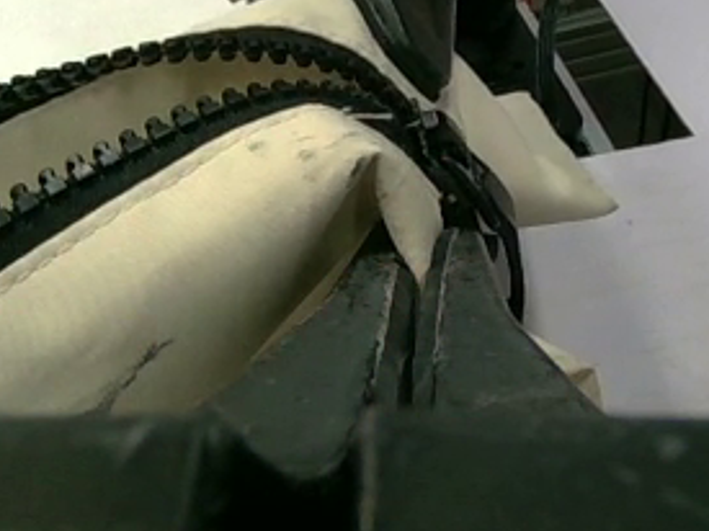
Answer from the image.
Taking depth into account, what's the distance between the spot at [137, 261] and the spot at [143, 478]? Straight line: 73 mm.
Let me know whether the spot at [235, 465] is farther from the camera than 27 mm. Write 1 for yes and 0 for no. 1
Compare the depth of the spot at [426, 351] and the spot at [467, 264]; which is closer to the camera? Pretty sure it's the spot at [426, 351].
